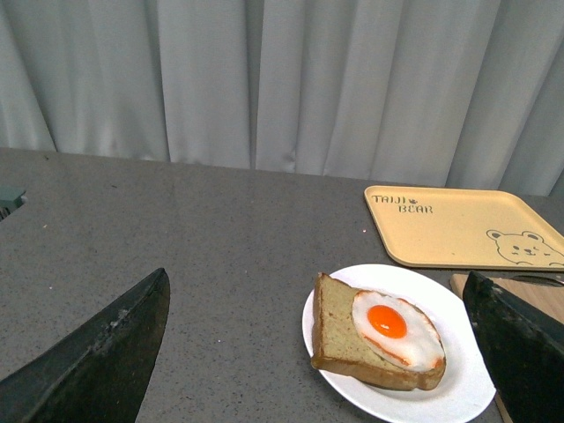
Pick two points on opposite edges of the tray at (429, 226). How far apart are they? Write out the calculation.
Physical size: about 32.1 cm
Edge pixels: (376, 225), (556, 231)
Apparent size = sqrt((556 - 376)^2 + (231 - 225)^2) = 180 px
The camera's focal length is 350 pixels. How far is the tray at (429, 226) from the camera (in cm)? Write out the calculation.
Distance = focal length * physical size / apparent size = 350 * 32.1 / 180 = 62.4 cm
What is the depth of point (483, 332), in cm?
8.9
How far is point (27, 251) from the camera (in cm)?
50.3
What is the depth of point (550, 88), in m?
0.633
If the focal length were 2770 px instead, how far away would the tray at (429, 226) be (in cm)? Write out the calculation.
Distance = focal length * physical size / apparent size = 2770 * 32.1 / 180 = 494.0 cm
